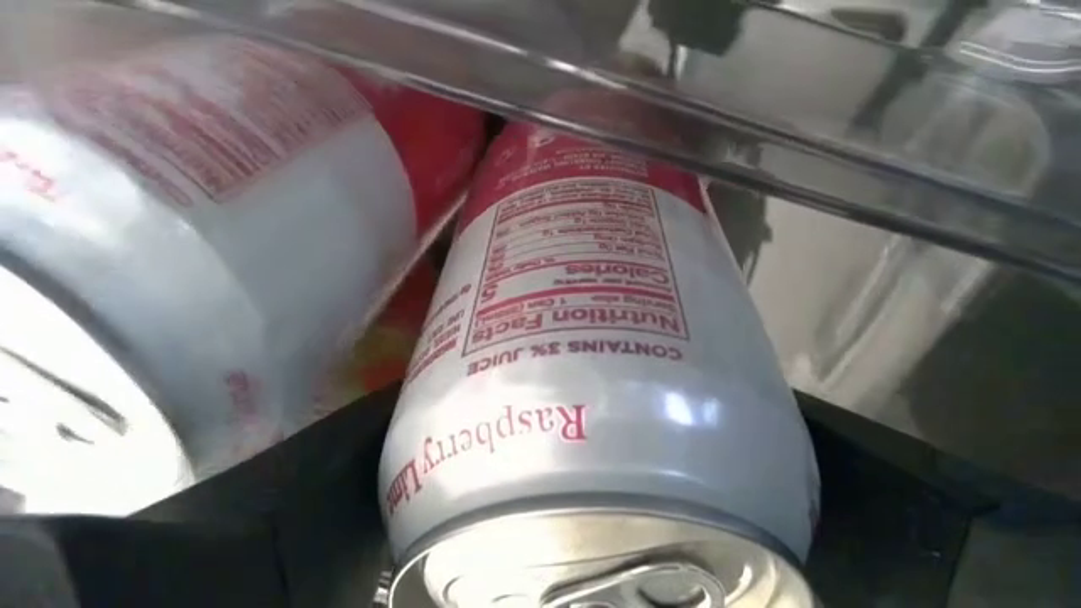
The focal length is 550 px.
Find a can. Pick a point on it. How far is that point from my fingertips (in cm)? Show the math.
Where the fingertips would meet: pixel (595, 406), depth ~ 11.0 cm
Can: pixel (598, 470), depth ~ 6.2 cm
Ahead = object depth - fingertip depth = 6.2 - 11.0 = -4.8 cm
Right of the fingertips ~ -0.4 cm
Down from the fingertips ~ -0.1 cm
Total distance = sqrt(ahead**2 + right**2 + down**2) = sqrt((-4.8)**2 + (-0.4)**2 + (-0.1)**2) = 4.8 cm
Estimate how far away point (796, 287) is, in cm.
16.3
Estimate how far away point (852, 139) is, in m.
0.137
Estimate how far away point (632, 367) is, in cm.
6.8
